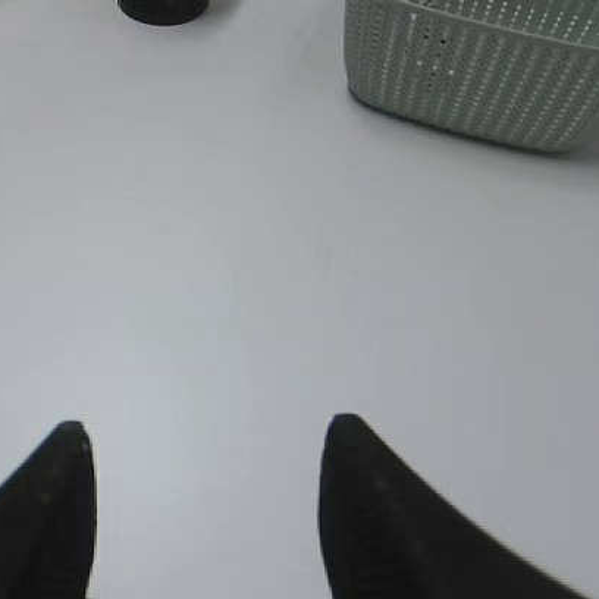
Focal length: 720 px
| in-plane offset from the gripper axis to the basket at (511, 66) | Right: 18.5 centimeters, up: 3.4 centimeters |
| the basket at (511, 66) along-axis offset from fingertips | 35.4 centimeters |
